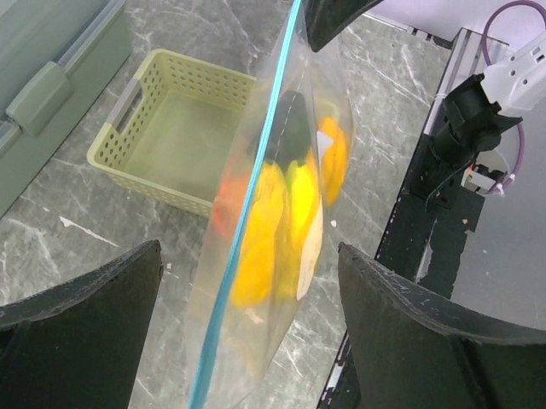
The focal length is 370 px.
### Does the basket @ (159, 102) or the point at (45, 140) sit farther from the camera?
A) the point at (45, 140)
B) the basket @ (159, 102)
B

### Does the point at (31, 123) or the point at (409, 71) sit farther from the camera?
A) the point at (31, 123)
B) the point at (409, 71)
B

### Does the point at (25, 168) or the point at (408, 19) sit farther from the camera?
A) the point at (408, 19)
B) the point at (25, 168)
A

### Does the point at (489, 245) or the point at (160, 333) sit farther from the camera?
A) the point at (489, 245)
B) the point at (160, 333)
A

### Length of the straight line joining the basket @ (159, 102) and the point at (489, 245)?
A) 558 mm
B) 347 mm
A

